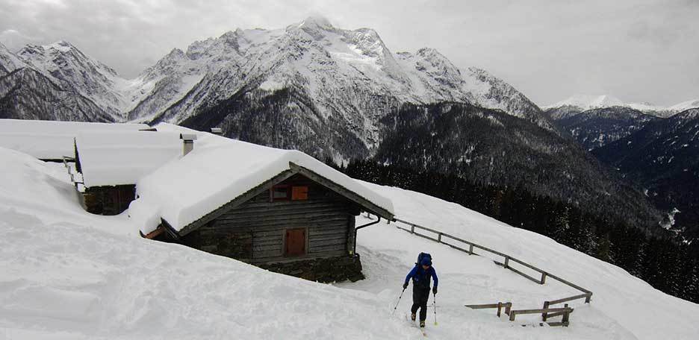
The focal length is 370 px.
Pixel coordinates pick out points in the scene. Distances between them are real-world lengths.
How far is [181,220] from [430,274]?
782 centimetres

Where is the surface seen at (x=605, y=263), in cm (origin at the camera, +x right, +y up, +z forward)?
(2509, -919, 3628)

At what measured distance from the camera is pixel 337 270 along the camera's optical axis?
1527 cm

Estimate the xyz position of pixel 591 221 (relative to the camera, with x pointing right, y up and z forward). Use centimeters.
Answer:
(4631, -992, 7069)

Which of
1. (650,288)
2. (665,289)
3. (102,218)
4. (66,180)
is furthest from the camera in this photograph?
(665,289)

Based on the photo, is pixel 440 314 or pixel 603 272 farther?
pixel 603 272

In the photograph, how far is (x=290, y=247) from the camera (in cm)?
1452

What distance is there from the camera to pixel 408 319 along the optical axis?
384 inches

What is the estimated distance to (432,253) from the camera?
67.4 ft

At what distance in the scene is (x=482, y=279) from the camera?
1736cm

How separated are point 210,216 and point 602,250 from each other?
2710 inches

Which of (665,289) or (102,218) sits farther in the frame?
(665,289)

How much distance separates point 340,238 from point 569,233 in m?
65.7

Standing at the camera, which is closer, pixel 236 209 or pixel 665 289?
pixel 236 209

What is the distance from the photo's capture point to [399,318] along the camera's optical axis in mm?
9672

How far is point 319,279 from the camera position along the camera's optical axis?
14.8m

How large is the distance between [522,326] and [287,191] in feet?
30.7

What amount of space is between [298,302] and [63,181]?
69.8ft

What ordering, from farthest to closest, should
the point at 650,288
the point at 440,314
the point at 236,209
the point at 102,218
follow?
the point at 650,288, the point at 102,218, the point at 236,209, the point at 440,314

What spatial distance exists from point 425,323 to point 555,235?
234 ft

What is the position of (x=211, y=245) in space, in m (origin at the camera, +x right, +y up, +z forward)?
(-4.90, -2.70, 13.16)

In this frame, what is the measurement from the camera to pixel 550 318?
1322 cm

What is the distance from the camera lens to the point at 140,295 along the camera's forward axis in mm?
6832
